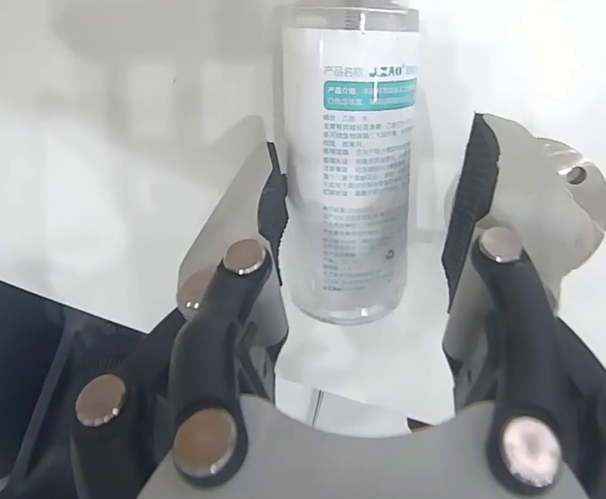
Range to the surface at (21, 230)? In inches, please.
It's 7.6 in away.

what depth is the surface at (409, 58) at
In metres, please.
Roughly 0.097 m.

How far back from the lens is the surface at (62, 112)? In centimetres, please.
About 16.4 cm from the camera.

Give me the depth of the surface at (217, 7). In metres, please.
Approximately 0.135 m.

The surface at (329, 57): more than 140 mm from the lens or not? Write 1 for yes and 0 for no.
0

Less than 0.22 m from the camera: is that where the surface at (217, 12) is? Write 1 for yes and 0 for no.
1

